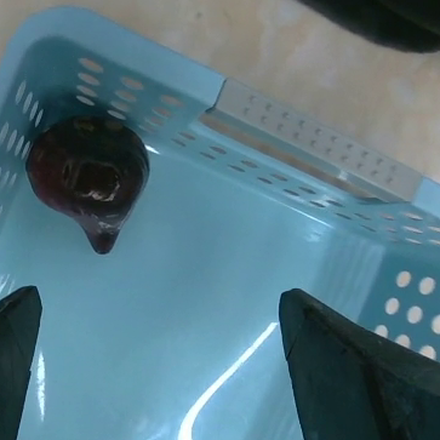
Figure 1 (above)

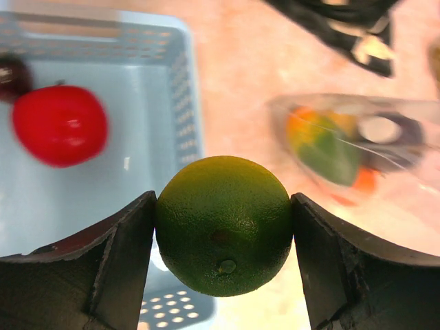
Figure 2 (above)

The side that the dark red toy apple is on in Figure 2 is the left.
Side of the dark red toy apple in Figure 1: left.
